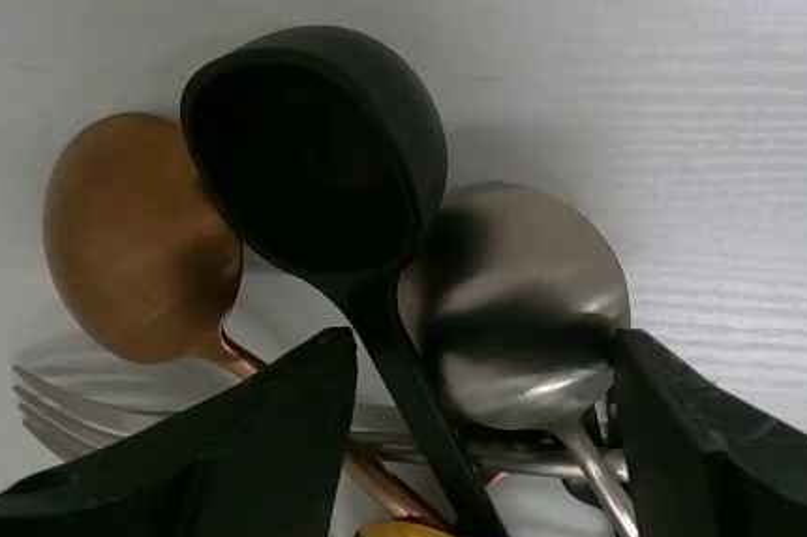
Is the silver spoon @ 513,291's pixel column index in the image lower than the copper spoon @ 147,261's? no
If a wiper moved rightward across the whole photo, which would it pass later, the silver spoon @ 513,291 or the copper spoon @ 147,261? the silver spoon
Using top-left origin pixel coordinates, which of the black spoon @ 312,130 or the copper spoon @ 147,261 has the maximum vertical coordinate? the copper spoon
